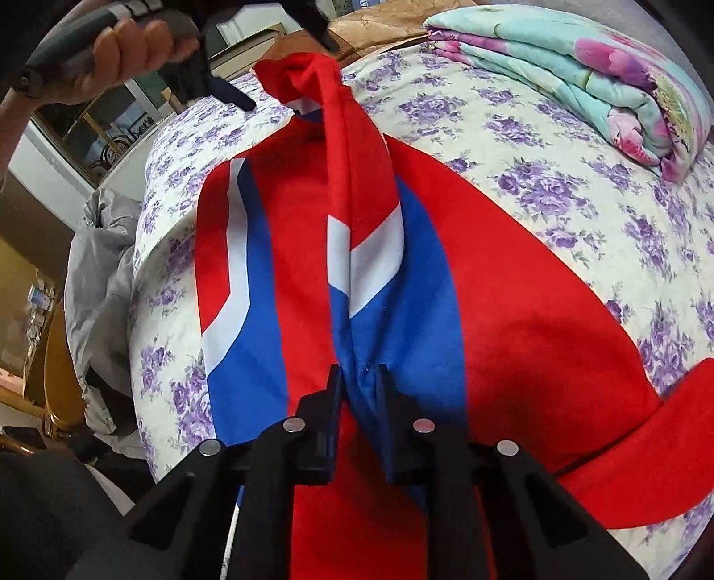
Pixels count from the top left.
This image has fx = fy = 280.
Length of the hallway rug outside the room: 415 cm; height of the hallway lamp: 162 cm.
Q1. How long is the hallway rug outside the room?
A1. 415 cm

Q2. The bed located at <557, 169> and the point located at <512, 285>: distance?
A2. 13.8 cm

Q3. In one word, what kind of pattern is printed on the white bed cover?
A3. Floral

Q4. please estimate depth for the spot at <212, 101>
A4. 46.5 cm

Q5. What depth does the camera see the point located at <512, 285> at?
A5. 12.4 cm

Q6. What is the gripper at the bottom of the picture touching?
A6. A red, blue and white garment

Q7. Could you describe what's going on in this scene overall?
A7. A red, blue and white garment is spread over a bed with a purple-flowered white cover, and a black gripper in the foreground is at the fabric. A hand holding another dark gripping tool reaches in from the upper left. A folded turquoise and pink blanket lies at the far side of the bed.

